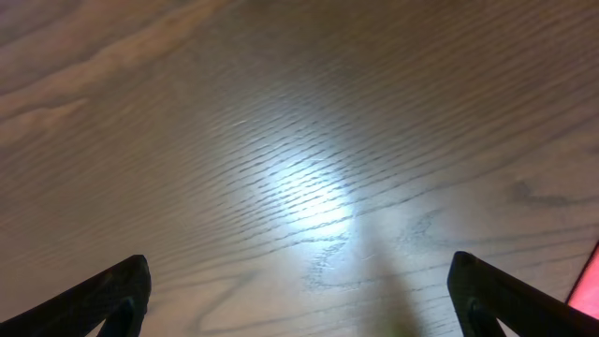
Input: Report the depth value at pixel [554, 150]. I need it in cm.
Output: 19.5 cm
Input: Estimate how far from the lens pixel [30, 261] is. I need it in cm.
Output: 27.7 cm
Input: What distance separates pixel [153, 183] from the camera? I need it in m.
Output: 0.230 m
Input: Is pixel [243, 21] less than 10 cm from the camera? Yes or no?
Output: no
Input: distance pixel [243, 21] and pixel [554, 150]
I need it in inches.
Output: 8.4 in
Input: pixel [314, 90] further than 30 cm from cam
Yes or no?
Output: no
